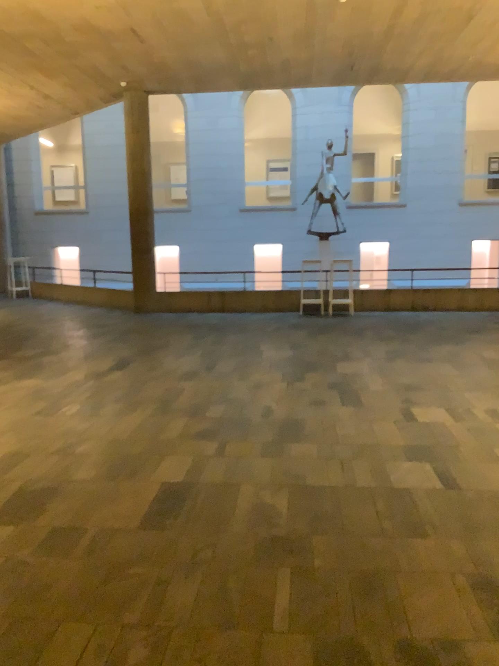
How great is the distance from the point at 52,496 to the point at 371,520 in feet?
6.30

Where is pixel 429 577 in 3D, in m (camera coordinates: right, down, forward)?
(0.83, 1.16, 2.58)

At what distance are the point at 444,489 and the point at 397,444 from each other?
76 centimetres

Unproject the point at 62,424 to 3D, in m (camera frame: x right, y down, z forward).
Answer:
(-1.59, 0.84, 4.75)

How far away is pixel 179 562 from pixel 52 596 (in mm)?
592

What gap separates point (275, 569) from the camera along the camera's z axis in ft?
8.69

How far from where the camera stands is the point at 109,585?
8.34 feet

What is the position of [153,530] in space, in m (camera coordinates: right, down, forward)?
(-0.51, 1.11, 3.01)

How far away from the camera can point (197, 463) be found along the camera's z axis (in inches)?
154

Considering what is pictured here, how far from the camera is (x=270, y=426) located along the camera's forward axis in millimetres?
4648

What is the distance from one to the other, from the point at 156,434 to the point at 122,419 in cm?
53

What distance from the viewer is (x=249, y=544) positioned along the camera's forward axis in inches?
113

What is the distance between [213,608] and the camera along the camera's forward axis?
2.37 m

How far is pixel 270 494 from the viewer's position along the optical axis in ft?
11.2

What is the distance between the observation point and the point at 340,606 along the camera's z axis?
238cm

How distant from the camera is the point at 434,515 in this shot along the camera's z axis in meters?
3.15
